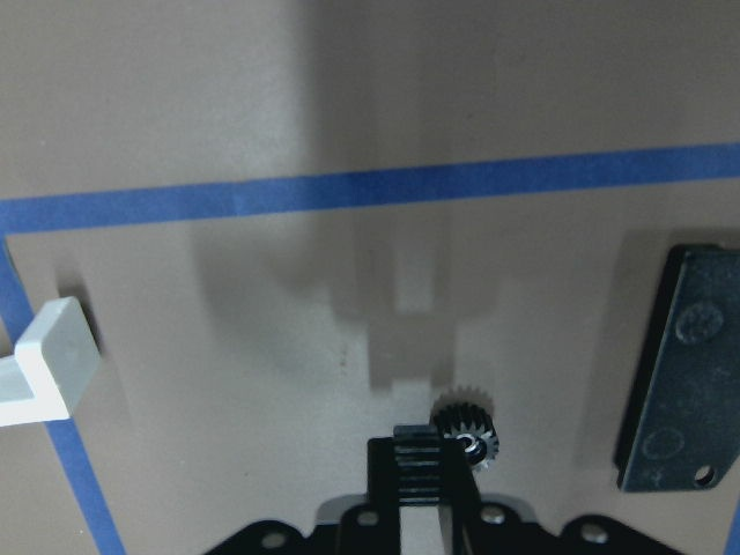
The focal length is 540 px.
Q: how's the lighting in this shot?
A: dim, with soft shadows
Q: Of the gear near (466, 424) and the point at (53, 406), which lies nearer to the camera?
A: point at (53, 406)
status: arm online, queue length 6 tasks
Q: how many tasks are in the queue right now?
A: there are 6 tasks in the queue.
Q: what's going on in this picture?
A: a black gripper is reaching down next to a small gear on a flat surface marked with blue tape, with a white piece on the left and a dark flat piece on the right.
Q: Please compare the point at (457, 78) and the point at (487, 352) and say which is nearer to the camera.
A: point at (457, 78)
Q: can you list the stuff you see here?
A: gripper, small gear, white piece, dark flat piece, blue tape
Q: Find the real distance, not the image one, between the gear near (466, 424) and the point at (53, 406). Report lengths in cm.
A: 12.1
